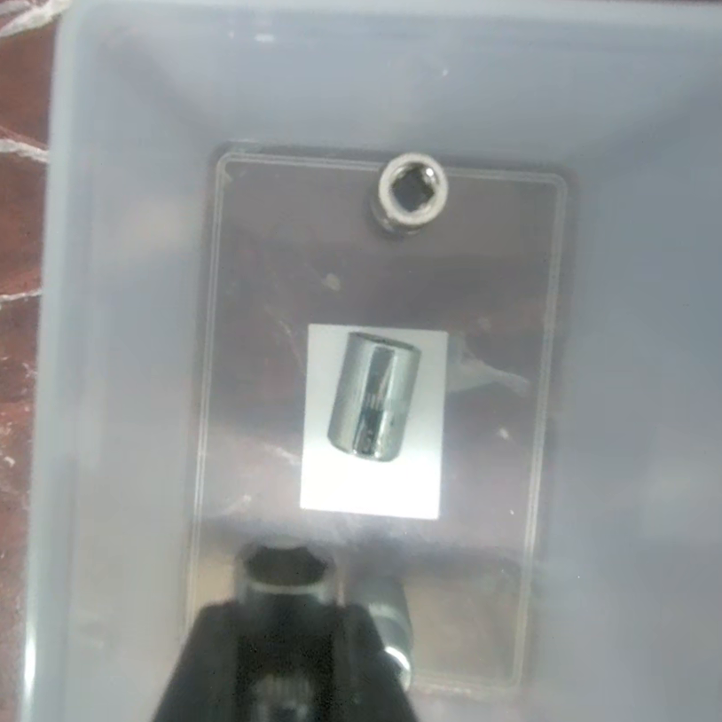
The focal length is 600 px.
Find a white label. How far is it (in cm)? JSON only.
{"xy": [382, 489], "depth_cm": 15.5}
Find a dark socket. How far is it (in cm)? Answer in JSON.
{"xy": [286, 581], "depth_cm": 8.6}
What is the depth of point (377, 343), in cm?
14.9
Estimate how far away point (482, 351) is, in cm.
15.2
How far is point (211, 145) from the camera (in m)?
0.15
